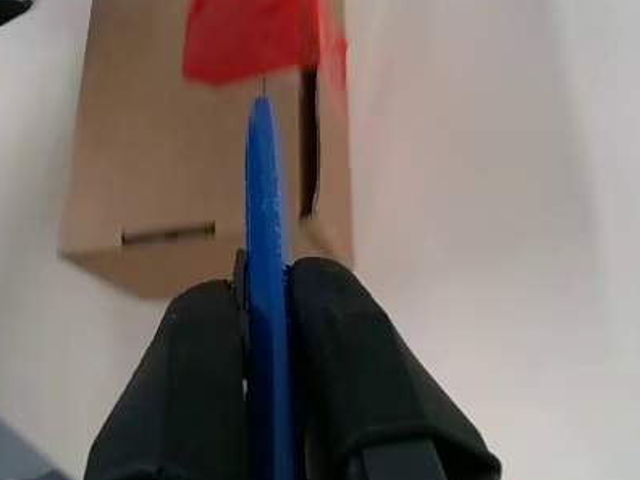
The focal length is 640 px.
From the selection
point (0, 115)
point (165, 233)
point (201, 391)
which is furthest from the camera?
point (0, 115)

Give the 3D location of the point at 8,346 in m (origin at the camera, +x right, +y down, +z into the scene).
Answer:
(-0.141, 0.049, 0.271)

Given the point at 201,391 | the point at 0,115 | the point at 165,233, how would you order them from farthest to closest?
the point at 0,115 > the point at 165,233 > the point at 201,391

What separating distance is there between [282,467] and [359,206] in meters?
0.185

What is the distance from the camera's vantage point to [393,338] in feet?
0.232

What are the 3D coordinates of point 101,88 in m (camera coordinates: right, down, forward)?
(-0.081, -0.056, 0.225)

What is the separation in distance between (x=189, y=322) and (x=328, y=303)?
17 mm

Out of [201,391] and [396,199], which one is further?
[396,199]

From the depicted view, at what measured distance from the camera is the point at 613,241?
214 mm

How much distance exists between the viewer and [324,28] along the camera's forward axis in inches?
8.42

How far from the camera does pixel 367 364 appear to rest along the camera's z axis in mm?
66

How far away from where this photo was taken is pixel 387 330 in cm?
7.2

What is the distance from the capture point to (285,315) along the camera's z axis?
0.079m

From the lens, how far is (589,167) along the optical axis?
0.225 metres

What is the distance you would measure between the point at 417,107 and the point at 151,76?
0.334 feet

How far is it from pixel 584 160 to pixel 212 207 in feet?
0.415

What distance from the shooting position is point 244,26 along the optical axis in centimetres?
21.4

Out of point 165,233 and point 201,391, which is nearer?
point 201,391

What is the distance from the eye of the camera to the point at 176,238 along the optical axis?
19.7 cm

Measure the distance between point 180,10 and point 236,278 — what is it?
6.63 inches

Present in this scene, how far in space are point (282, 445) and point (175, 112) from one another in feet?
0.542

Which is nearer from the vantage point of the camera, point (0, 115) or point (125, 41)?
point (125, 41)

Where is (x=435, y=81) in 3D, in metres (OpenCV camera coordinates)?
(0.043, -0.061, 0.253)
